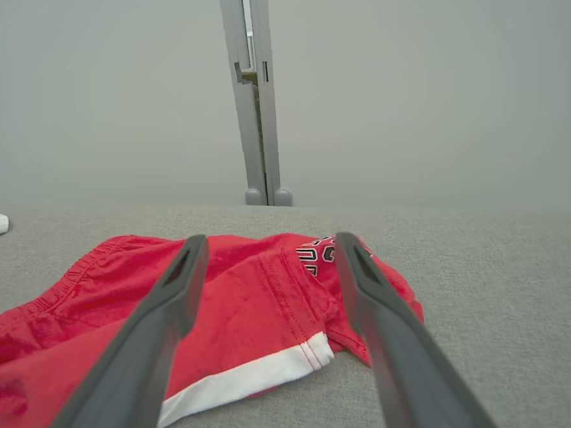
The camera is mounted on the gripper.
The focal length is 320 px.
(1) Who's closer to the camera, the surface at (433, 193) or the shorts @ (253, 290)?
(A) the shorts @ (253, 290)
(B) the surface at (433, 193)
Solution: (A)
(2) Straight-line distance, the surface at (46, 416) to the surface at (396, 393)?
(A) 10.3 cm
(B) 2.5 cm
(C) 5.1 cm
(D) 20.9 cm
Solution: (D)
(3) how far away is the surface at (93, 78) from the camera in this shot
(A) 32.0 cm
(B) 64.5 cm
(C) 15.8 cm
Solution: (B)
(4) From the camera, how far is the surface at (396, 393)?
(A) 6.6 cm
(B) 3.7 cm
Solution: (A)
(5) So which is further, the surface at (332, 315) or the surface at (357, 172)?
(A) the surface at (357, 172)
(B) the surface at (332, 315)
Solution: (A)
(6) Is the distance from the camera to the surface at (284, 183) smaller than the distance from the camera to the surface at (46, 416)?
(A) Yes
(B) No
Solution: (B)
